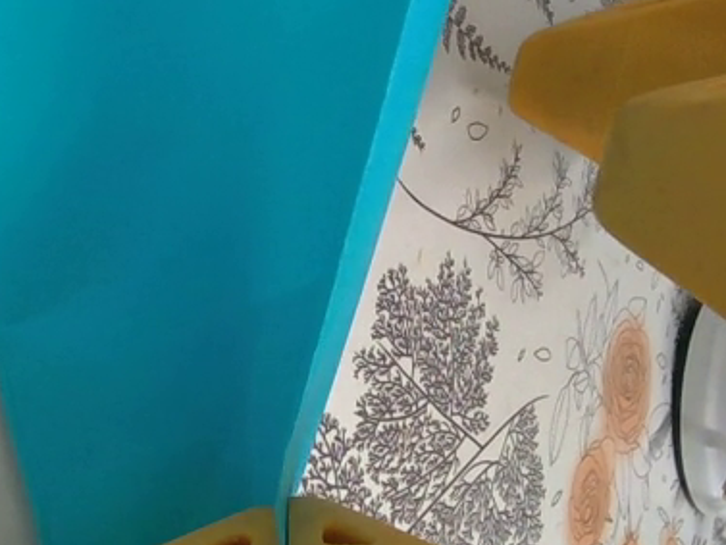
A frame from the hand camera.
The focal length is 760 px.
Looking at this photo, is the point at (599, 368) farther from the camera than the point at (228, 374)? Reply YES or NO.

YES

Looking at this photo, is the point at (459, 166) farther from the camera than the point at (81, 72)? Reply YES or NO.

YES

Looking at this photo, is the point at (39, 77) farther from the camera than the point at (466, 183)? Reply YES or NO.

NO

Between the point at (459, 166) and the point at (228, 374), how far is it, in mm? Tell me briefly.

Estimated: 84mm.

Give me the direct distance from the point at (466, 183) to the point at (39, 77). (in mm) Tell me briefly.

I'd say 101mm.

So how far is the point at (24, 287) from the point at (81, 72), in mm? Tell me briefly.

That's roughly 25mm.

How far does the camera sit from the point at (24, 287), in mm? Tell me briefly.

The depth is 83mm.

